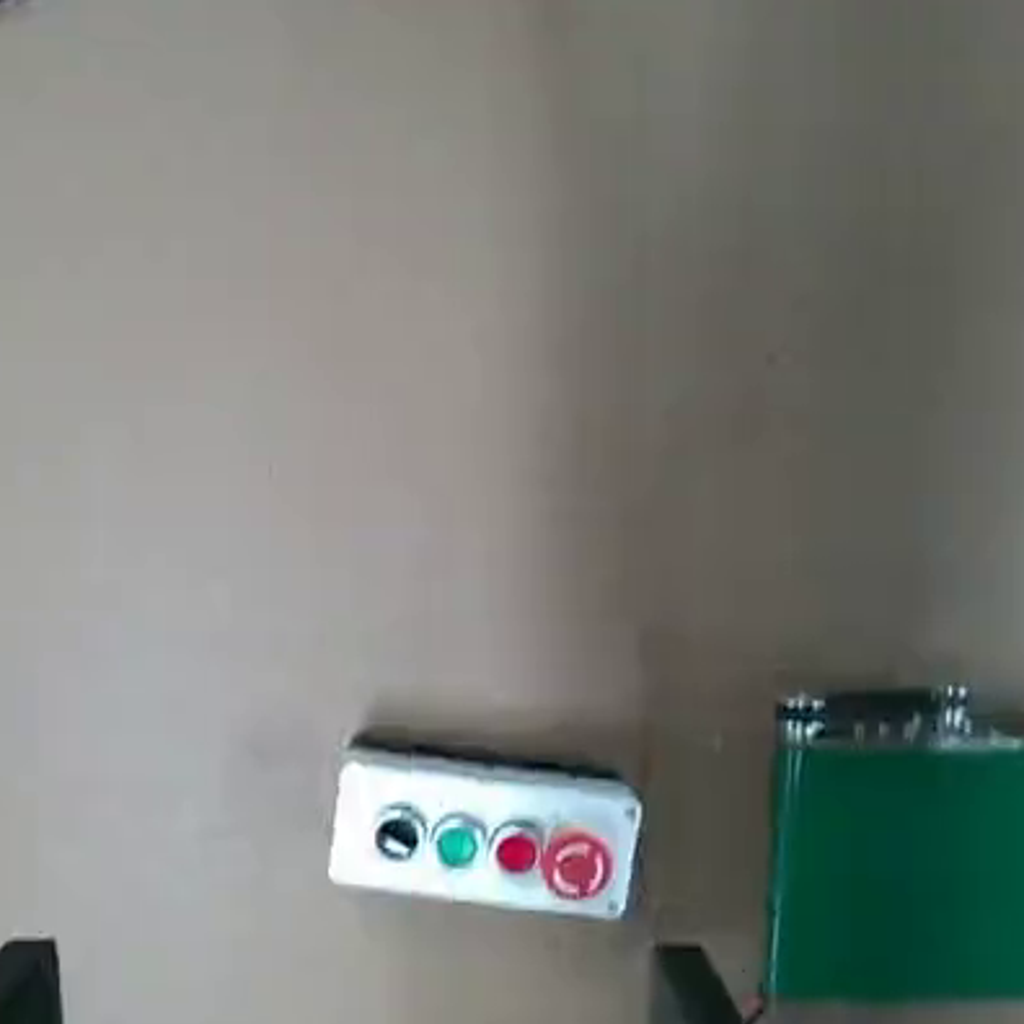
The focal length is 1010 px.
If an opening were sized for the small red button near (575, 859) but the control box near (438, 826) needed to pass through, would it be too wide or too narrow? Too narrow.
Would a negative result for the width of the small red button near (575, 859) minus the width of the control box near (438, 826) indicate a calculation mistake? No.
